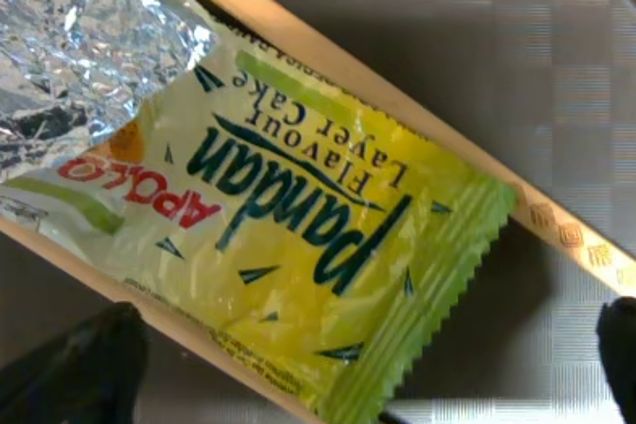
The foil wrapper relative to the end effector axis, up/down, as seen from the wrist camera in centimetres? Just the number. Use signs: + is down. -4.8
How far is the foil wrapper from me, looking through this camera in centimetres? Just the number. 9.5
What side-to-side motion aligns the claw with the foil wrapper in centimetres? Just the number. Positive means right. -6.4
